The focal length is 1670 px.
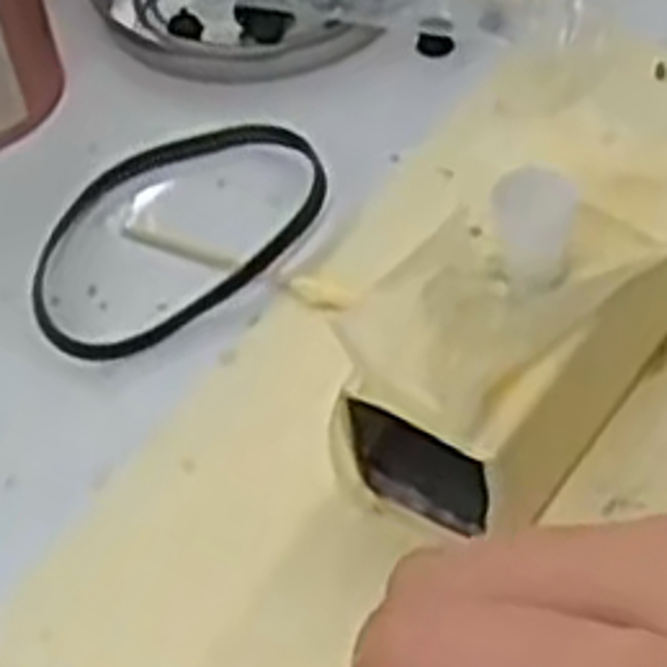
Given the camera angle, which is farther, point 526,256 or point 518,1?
point 518,1

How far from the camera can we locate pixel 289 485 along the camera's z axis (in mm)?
303

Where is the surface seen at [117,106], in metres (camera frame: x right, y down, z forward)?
(-0.050, -0.052, 0.380)

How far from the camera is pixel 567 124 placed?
0.308m

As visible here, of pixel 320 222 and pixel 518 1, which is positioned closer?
pixel 320 222

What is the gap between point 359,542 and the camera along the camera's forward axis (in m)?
0.292

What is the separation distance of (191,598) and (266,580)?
0.013 metres

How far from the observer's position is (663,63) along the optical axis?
1.202 ft

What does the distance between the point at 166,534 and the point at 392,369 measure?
59 millimetres

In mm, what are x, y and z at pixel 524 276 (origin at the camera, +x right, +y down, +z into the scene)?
(32, -10, 283)

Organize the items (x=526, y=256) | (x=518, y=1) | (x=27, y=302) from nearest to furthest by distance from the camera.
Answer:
(x=526, y=256) < (x=27, y=302) < (x=518, y=1)

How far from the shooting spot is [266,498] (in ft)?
0.990

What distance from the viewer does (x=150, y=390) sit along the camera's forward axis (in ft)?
1.052

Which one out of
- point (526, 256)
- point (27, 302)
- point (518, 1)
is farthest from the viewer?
point (518, 1)

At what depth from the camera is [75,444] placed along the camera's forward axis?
314 mm

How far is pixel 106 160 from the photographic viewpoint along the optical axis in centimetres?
36.7

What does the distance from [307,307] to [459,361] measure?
0.064m

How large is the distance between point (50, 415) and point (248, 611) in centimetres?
6.0

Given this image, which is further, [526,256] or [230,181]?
[230,181]

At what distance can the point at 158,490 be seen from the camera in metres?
0.306

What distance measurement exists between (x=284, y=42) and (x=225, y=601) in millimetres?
149

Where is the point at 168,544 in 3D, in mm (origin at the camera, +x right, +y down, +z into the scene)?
(-29, 37, 298)
